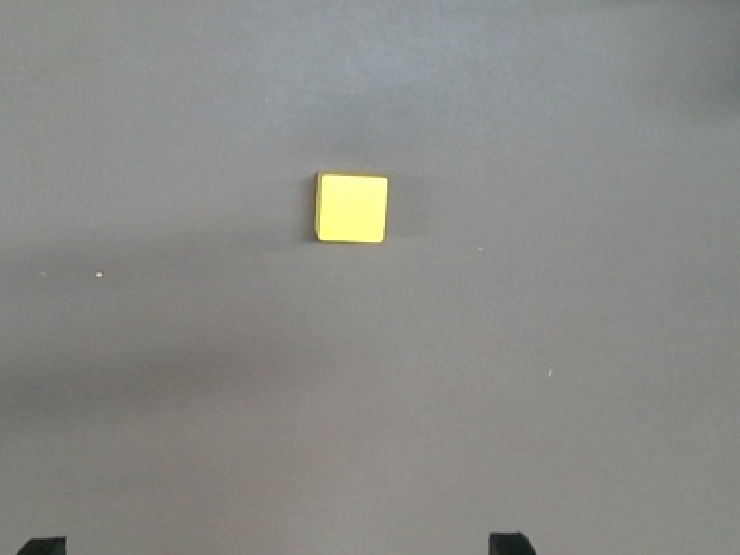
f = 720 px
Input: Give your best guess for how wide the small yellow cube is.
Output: about 53 mm
